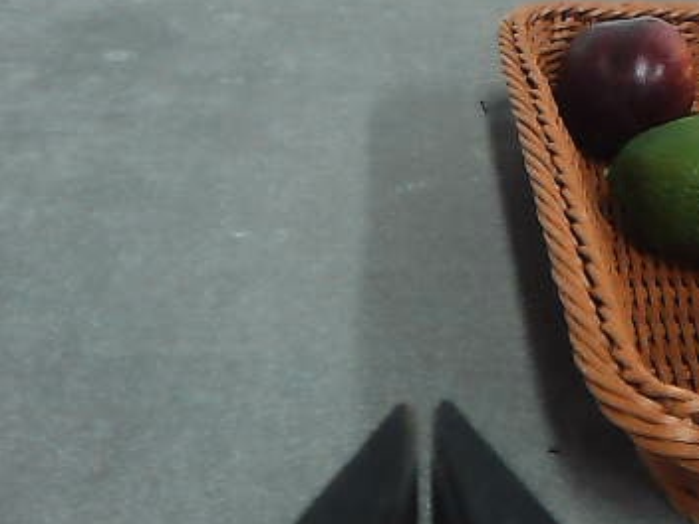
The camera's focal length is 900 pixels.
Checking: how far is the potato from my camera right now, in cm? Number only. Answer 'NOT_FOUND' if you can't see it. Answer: NOT_FOUND
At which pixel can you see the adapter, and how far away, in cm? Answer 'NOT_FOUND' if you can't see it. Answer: NOT_FOUND
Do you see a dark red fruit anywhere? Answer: Yes.
